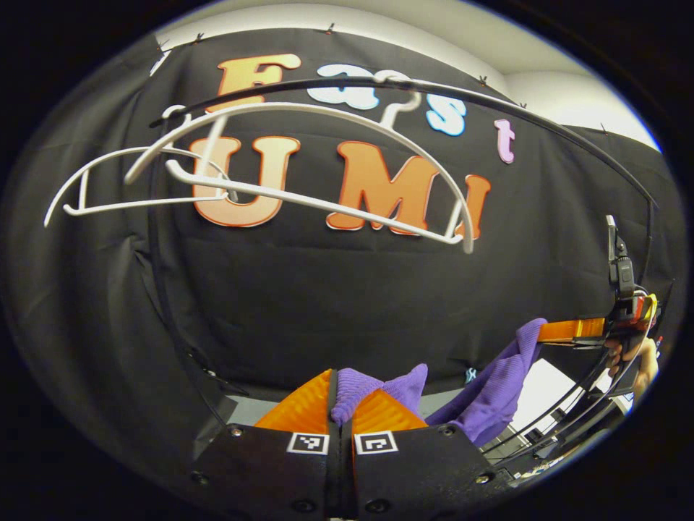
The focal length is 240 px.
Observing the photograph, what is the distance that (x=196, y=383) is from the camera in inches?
14.97

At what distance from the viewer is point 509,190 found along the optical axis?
703mm

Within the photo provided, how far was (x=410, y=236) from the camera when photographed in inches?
30.28

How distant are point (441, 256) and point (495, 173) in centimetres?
43.8

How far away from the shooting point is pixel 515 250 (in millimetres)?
765

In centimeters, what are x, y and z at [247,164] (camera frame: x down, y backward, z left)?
(-30.7, -55.6, 27.8)

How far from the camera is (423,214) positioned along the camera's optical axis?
0.733 m

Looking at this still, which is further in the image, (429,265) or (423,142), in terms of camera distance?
(429,265)

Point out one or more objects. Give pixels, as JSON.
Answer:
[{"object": "dark curved rail", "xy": [530, 119]}]

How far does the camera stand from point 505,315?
86.8cm

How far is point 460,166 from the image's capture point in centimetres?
68.4

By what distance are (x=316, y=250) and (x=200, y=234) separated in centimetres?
38.6

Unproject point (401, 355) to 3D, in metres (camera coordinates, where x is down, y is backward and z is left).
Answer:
(0.493, -0.958, -0.253)

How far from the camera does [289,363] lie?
34.15 inches

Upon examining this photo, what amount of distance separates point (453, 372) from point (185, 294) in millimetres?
1367

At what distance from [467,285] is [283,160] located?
0.834 metres

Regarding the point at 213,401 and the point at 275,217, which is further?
the point at 213,401

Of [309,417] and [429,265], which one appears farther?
[429,265]
